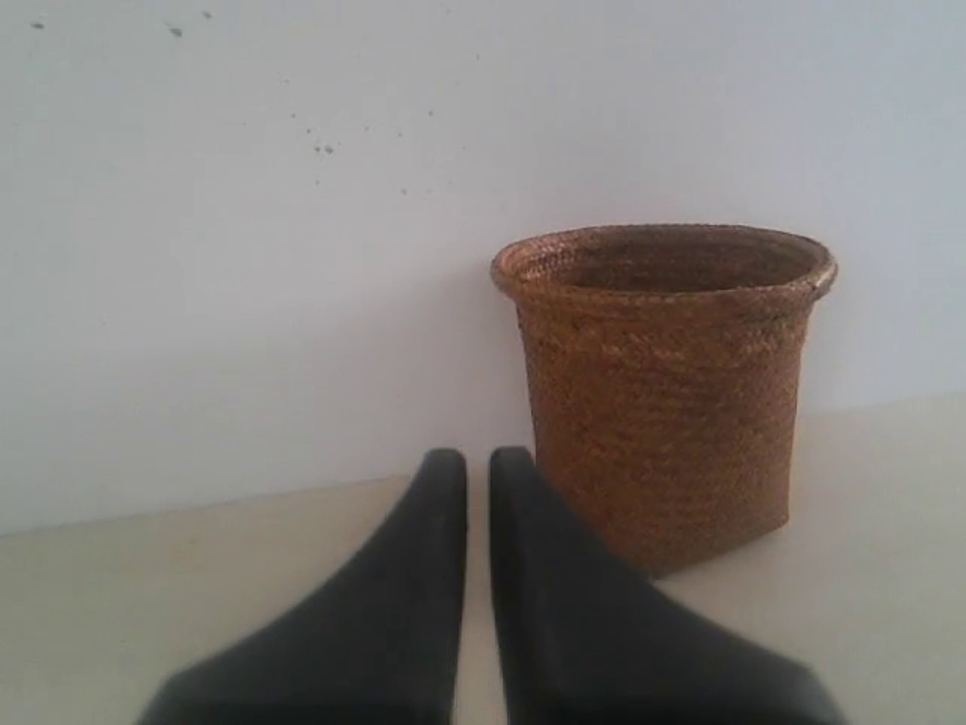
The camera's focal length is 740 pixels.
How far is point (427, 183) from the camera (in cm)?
64.7
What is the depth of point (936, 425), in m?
0.788
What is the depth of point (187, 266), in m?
0.626
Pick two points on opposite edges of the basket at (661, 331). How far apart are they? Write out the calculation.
Physical size ≈ 30.3 cm
Opposite edges: (664, 225), (664, 573)
Size in pixels = 573 - 225 = 348 px
